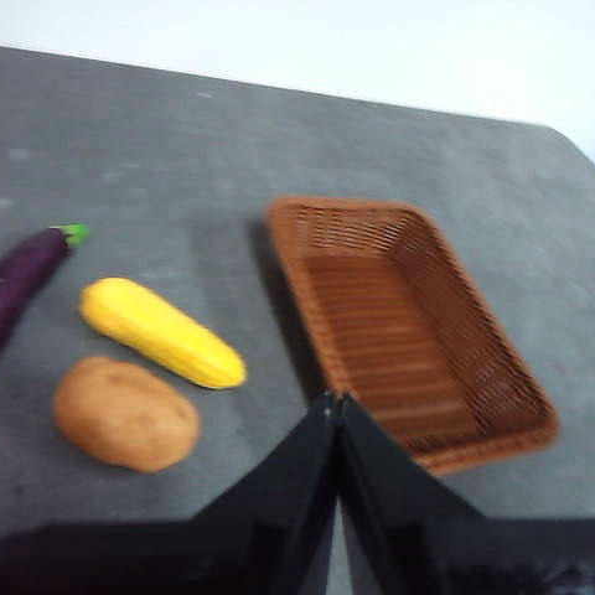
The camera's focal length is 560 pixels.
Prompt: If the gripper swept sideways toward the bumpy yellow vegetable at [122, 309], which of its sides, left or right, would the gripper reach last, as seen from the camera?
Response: Left

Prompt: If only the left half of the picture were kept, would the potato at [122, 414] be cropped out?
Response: No

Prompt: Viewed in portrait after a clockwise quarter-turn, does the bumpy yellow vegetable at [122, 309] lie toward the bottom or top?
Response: Top

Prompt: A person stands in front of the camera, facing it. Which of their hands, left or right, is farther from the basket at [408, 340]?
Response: Right

